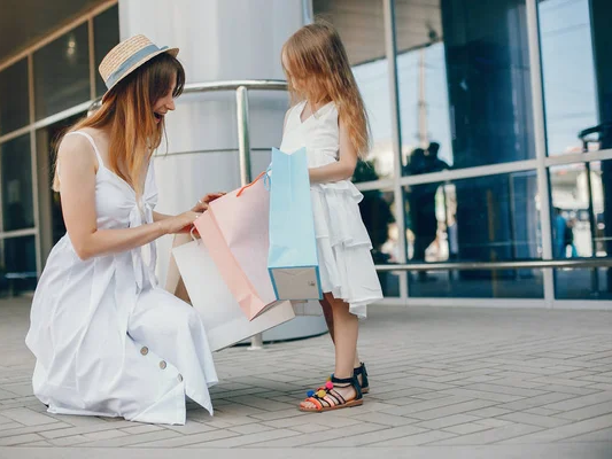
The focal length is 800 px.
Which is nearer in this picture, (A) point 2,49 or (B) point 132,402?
(B) point 132,402

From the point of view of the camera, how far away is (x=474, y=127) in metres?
7.97

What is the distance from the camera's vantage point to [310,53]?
3159 mm

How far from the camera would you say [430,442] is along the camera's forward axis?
8.46 feet

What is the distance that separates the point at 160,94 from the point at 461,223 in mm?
5369

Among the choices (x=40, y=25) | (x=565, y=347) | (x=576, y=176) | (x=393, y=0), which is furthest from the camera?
(x=40, y=25)

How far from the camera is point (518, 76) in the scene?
24.8ft

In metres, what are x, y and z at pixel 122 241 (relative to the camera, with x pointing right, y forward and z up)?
(-0.70, 3.07, -0.05)

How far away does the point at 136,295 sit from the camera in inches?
125

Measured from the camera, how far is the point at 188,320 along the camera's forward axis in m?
3.07

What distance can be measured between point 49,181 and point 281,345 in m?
8.46

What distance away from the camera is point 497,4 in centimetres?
775

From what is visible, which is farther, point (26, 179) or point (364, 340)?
point (26, 179)

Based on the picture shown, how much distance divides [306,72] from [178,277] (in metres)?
0.99

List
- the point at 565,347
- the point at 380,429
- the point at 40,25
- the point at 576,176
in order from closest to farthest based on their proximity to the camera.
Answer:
the point at 380,429
the point at 565,347
the point at 576,176
the point at 40,25

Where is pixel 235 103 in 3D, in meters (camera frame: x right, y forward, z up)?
(-0.46, 5.27, 0.82)

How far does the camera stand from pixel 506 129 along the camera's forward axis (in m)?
7.64

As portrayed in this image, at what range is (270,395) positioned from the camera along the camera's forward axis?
3563mm

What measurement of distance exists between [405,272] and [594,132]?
252cm

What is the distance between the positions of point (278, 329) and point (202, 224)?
95.4 inches

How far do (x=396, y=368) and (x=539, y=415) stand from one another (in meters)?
1.31

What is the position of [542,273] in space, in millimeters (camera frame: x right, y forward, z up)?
(2143, 7316, -401)

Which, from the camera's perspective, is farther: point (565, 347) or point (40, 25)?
point (40, 25)
